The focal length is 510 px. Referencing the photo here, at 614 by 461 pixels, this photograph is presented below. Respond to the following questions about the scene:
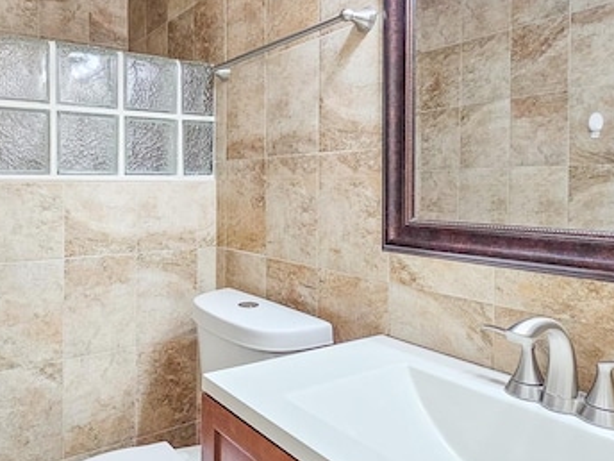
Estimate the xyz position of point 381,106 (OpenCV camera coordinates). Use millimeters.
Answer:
(156, -281, 1183)

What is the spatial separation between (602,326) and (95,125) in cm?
132

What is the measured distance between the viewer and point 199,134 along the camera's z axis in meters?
1.69

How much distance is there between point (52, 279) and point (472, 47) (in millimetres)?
1213

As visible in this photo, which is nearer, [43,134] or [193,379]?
[43,134]

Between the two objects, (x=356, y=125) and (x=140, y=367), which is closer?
(x=356, y=125)

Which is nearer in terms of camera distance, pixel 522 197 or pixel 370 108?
pixel 522 197

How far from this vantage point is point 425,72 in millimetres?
1109

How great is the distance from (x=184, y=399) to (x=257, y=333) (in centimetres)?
67

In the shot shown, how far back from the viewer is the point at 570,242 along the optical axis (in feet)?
2.98

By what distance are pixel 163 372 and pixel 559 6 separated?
4.70 feet

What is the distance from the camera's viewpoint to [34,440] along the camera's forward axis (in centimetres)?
137

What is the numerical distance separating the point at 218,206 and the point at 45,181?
58 centimetres

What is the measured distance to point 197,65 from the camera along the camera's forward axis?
1.66 m

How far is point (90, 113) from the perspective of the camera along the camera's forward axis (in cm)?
144

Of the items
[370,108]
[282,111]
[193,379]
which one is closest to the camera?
[370,108]

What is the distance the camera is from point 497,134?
3.39 ft

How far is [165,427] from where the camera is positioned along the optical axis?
66.0 inches

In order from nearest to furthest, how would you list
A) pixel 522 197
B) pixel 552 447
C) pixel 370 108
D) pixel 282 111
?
1. pixel 552 447
2. pixel 522 197
3. pixel 370 108
4. pixel 282 111

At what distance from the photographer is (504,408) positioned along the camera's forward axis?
86 centimetres

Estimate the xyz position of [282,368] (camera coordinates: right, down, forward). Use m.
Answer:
(-0.05, 0.25, 0.92)

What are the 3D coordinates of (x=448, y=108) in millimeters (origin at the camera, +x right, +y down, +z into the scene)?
(275, -249, 1089)

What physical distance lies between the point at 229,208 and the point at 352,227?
0.55 m
